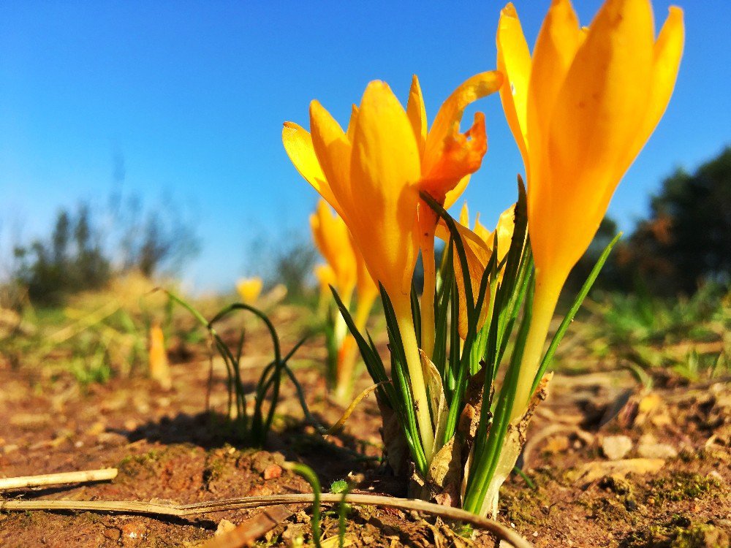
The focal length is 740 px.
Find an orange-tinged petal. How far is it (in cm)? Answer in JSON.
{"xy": [384, 188], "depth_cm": 13.9}
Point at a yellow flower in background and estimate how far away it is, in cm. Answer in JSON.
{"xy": [345, 286], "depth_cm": 31.4}
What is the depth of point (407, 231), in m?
0.146
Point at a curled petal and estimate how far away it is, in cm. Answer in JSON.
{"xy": [451, 138], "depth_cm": 13.9}
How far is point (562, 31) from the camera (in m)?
0.130
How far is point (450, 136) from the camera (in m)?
0.139
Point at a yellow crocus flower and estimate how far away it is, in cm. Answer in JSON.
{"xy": [390, 186], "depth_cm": 13.9}
